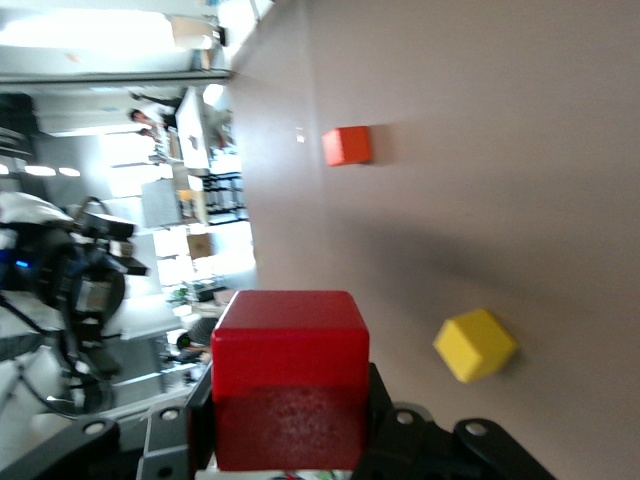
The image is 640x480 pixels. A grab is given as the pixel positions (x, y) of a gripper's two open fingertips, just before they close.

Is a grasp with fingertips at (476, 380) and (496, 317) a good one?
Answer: Yes

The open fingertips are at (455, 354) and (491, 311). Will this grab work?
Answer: Yes

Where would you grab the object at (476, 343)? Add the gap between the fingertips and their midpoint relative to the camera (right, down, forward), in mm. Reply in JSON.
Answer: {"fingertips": [[459, 313], [491, 381]], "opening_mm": 75, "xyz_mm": [163, 112, 412]}

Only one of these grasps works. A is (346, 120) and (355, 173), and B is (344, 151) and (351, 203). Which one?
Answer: A

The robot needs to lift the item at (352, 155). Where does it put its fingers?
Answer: [[344, 165], [356, 123]]

